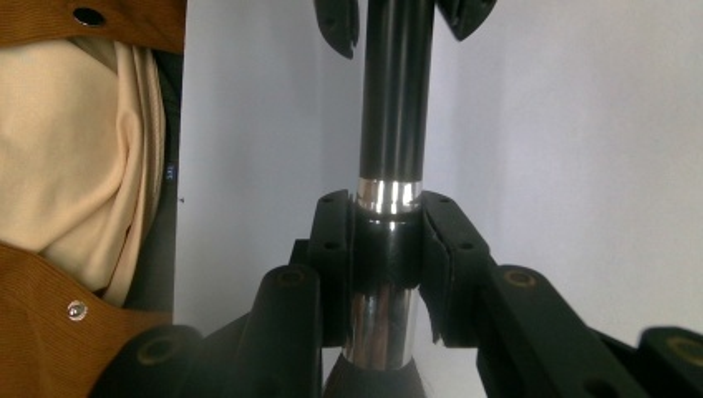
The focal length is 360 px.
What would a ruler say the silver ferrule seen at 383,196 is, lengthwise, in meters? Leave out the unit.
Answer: 0.013
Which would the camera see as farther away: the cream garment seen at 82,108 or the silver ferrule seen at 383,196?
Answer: cream garment
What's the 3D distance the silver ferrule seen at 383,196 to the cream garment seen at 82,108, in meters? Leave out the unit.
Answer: 0.209
